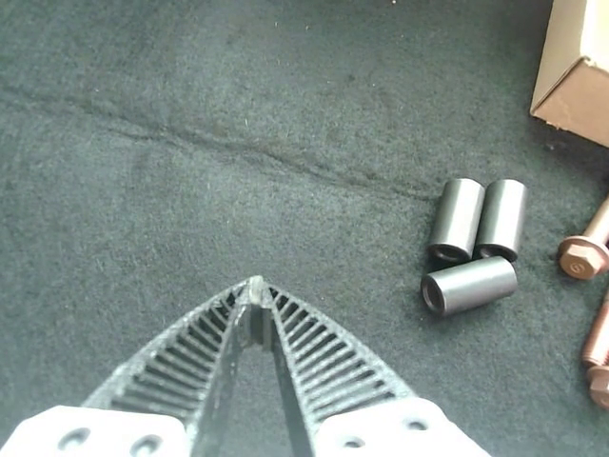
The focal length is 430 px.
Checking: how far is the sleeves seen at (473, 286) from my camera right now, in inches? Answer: 6.7
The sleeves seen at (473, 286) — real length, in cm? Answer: 3.8
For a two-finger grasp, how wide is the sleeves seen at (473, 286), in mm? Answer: 18
